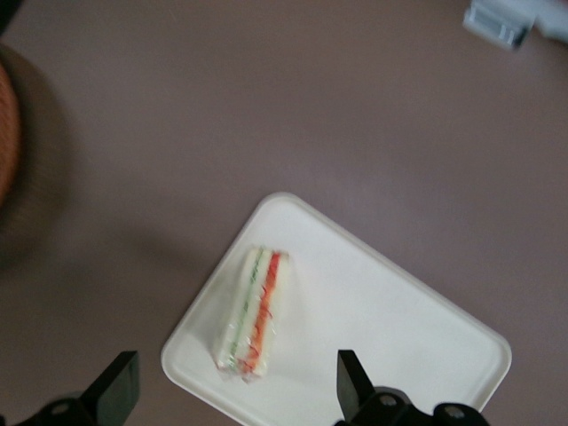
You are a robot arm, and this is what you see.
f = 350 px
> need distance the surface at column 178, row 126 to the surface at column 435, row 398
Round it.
Looks like 46 centimetres.
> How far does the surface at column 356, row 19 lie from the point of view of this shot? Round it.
Roughly 41 centimetres from the viewpoint.
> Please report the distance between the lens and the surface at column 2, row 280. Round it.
It's about 40 centimetres away.
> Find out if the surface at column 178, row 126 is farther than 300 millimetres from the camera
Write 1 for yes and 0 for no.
1
